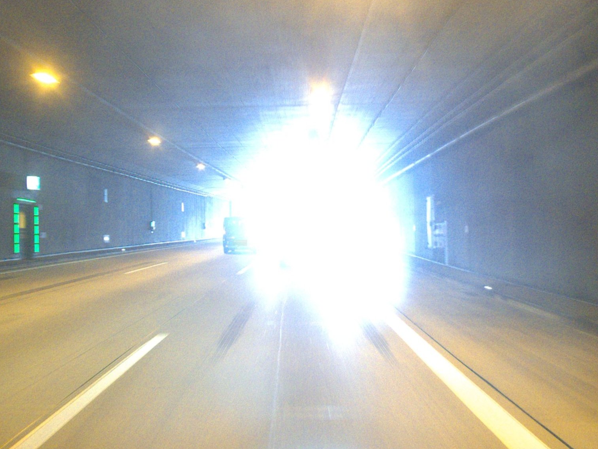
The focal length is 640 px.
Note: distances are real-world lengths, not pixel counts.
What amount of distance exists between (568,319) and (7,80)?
13.6 m

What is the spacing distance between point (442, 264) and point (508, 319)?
1330 cm

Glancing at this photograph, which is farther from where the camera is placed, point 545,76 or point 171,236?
point 171,236

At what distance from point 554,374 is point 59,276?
51.3ft

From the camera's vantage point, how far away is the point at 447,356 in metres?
7.77

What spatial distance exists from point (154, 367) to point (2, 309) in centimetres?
599

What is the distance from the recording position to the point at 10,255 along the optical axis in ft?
77.9

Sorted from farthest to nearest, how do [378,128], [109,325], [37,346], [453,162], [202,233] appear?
1. [202,233]
2. [378,128]
3. [453,162]
4. [109,325]
5. [37,346]

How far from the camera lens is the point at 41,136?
24.6 metres

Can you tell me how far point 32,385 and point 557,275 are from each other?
35.3ft

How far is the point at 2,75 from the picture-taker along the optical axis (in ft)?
50.0

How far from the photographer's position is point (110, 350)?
7.96 meters

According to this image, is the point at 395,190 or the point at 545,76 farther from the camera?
the point at 395,190

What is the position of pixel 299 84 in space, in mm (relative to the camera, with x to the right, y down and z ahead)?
(24, -3551, 17033)

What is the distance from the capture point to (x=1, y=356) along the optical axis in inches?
294

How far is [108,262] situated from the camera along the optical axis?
26465mm

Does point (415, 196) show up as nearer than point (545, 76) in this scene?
No

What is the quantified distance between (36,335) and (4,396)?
3.34 meters

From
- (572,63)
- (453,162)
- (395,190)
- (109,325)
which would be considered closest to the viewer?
(109,325)

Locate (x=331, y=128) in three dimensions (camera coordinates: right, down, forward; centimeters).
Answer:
(125, -354, 2485)

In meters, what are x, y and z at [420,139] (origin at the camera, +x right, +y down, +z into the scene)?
(4.64, -3.08, 24.27)

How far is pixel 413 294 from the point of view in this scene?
15132 mm

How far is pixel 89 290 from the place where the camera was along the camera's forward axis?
15177 millimetres
